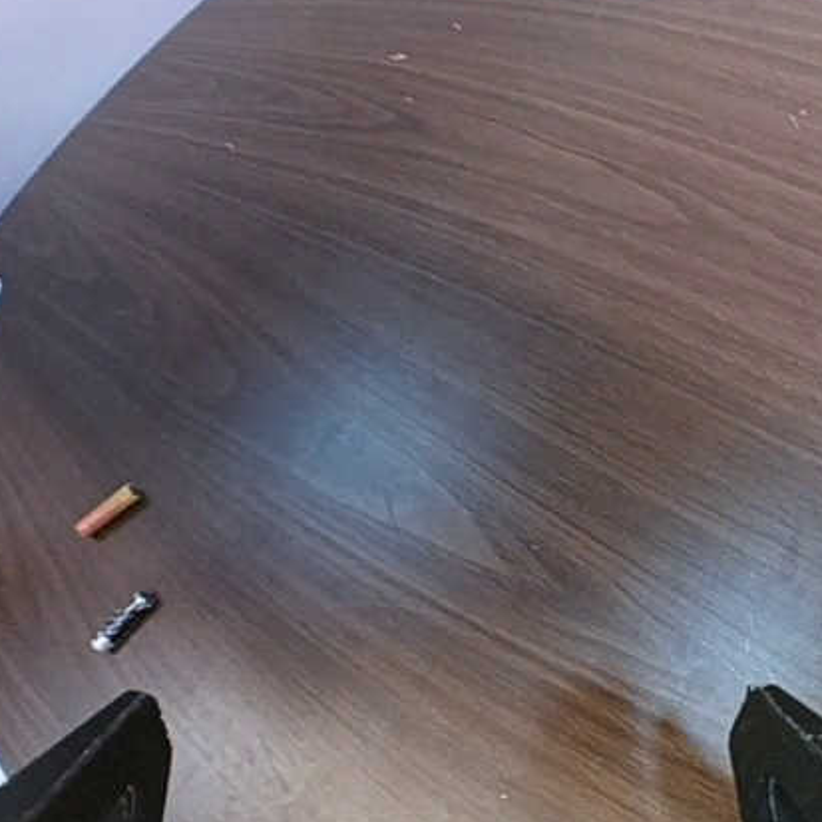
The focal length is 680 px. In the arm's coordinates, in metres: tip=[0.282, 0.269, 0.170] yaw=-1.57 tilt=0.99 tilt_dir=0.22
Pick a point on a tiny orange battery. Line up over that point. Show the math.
Tiny orange battery: at (124, 498)
Spot straight below the gripper: (591, 737)
Error right in the image: about -0.232 m
Error up in the image: about 0.118 m
Image right, in the arm's axes = (cos(yaw), sin(yaw)) = (cos(-1.57), sin(-1.57)) = (0.001, -1.000)
Image up, in the arm's axes = (-sin(yaw), cos(yaw)) = (1.000, 0.001)
Move = error right * image right + error up * image up = -0.232 * (0.001, -1.000) + 0.118 * (1.000, 0.001) = (0.118, 0.232) m
Target = tip + move = (0.282, 0.269) + (0.118, 0.232) = (0.400, 0.501) m
Distance to move = sqrt(0.118^2 + 0.232^2) = 0.260 m
Lined up already (within 0.02 m)? 0.260 >= 0.02, so no
